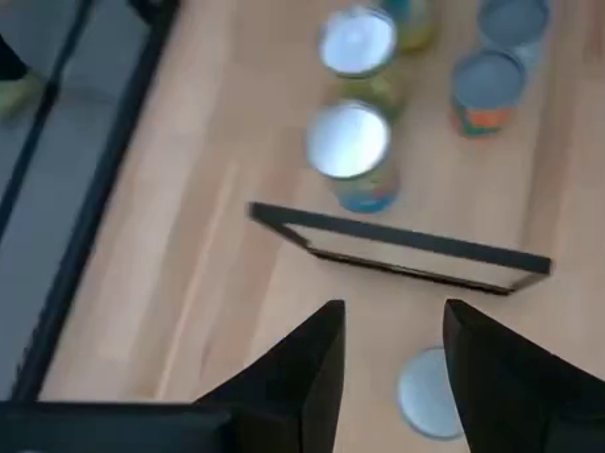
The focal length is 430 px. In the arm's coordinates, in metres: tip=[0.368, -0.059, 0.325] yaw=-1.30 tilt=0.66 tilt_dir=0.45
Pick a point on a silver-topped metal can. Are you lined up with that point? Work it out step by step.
Silver-topped metal can: at (359, 28)
Spot straight below the gripper: (412, 358)
Error right in the image ≈ -0.029 m
Error up in the image ≈ 0.257 m
Image right, in the arm's axes = (cos(yaw), sin(yaw)) = (cos(-1.30), sin(-1.30)) = (0.267, -0.964)
Image up, in the arm's axes = (-sin(yaw), cos(yaw)) = (0.964, 0.267)
Move = error right · image right + error up · image up = -0.029 · (0.267, -0.964) + 0.257 · (0.964, 0.267) = (0.240, 0.097) m
New position = tip + move = (0.368, -0.059) + (0.240, 0.097) = (0.608, 0.038) m
Distance to move = √(0.240² + 0.097²) = 0.259 m
Lined up (within 0.02 m)? 0.259 ≥ 0.02, so no
